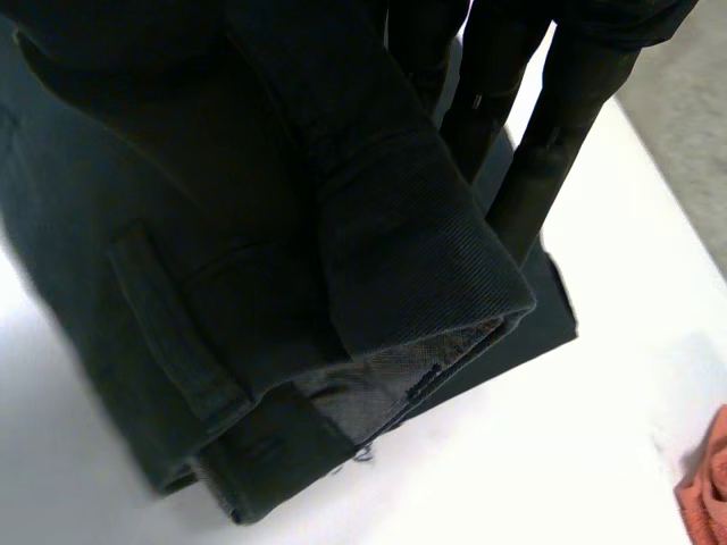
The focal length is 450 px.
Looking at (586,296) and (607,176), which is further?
(607,176)

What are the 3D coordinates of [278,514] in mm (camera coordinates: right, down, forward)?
(-33, 100, 180)

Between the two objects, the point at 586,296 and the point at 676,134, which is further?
the point at 676,134

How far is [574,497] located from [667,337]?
0.241m

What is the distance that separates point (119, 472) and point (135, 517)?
0.053 ft

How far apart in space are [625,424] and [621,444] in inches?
0.74

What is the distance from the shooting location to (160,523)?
0.158 m

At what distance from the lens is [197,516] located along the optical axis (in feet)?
0.539

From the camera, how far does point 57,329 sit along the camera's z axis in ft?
0.541

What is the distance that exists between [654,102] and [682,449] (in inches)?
19.58

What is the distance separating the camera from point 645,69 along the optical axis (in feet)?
2.087

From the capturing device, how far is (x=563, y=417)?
0.988ft

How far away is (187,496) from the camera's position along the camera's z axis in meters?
0.165

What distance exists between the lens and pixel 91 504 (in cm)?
15.0

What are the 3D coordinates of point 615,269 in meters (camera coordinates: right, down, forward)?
(0.247, 0.001, 0.429)

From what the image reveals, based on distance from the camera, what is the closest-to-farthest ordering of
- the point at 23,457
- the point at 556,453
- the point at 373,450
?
1. the point at 23,457
2. the point at 373,450
3. the point at 556,453

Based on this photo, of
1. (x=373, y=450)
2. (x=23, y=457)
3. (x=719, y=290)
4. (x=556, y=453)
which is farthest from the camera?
(x=719, y=290)

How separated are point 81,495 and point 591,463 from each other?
0.966ft

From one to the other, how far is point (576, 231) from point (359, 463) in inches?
12.50

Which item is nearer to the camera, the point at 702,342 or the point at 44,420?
the point at 44,420

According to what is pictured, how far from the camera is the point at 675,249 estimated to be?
54.4 centimetres

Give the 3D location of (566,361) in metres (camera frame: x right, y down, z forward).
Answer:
(0.152, 0.068, 0.327)

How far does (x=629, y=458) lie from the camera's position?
322 millimetres
